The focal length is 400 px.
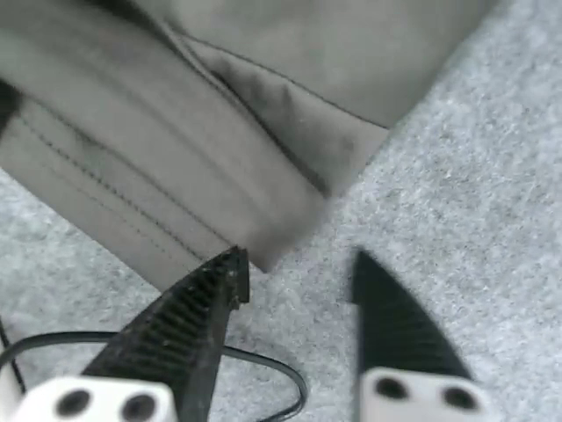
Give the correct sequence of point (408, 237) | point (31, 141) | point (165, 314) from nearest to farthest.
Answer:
point (165, 314)
point (31, 141)
point (408, 237)

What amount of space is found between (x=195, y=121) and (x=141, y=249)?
0.164 ft

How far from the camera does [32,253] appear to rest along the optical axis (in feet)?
0.443

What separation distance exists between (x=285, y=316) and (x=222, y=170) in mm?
69

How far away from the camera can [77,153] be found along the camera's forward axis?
0.127m

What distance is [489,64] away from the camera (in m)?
0.133

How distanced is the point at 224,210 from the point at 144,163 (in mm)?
31

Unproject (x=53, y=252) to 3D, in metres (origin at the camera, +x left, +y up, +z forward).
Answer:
(0.076, -0.016, 0.136)

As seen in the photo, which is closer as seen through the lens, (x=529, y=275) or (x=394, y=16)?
(x=394, y=16)

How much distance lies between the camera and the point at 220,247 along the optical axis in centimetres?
14.6

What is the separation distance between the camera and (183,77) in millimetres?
124

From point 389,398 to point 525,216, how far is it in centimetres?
12.1

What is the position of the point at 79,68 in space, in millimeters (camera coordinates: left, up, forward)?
(57, 40, 116)

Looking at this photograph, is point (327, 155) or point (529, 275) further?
point (529, 275)

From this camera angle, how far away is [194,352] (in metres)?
0.088

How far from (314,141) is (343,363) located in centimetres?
10.2

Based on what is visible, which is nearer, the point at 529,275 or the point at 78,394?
the point at 78,394

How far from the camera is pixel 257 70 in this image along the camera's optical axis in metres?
0.126

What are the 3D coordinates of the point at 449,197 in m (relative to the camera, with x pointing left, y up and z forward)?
(-0.066, 0.003, 0.153)

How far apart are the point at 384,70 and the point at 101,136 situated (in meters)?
0.092

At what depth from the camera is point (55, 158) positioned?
0.126 m

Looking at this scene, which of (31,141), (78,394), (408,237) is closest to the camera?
(78,394)

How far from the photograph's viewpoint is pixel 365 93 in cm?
13.3
